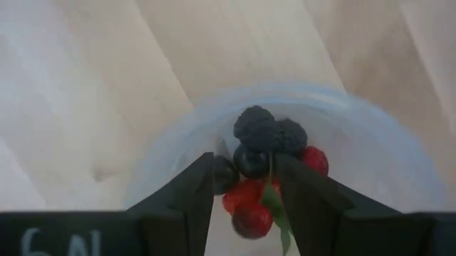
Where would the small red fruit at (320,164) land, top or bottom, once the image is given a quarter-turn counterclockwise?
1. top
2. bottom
1
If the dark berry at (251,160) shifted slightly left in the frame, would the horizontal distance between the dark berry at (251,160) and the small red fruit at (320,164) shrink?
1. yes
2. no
2
